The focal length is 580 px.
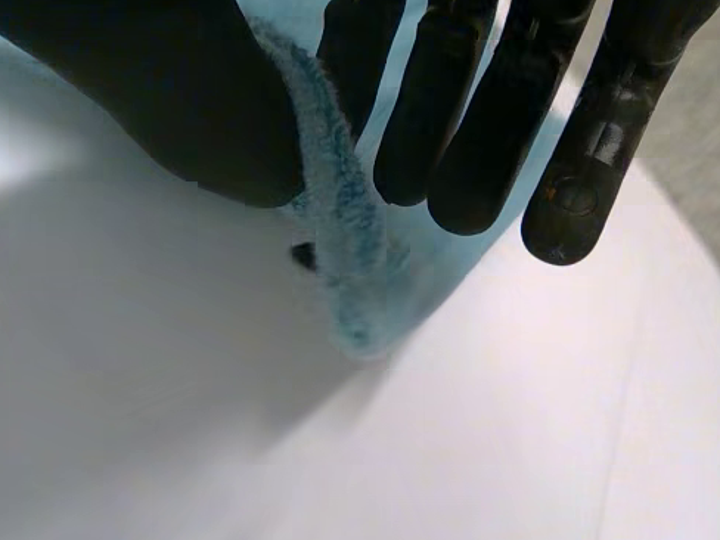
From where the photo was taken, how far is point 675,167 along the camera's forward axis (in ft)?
1.82

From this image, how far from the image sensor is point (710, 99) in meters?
0.51

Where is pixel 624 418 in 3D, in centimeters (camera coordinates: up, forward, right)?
(-7.8, 30.3, 14.0)

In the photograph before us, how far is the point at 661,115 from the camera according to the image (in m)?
0.54

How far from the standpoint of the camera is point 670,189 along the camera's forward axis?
1.858 feet

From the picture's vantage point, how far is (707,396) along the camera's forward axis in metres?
0.39

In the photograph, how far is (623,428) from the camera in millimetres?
298

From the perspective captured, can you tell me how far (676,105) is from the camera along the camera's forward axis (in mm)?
529

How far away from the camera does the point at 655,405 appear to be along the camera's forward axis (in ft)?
1.08

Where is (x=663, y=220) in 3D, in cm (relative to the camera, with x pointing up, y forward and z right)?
(4.6, 52.9, 28.3)

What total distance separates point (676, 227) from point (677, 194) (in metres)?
0.04

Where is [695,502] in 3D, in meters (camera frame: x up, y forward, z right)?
(-0.126, 0.311, 0.182)

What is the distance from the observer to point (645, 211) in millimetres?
511
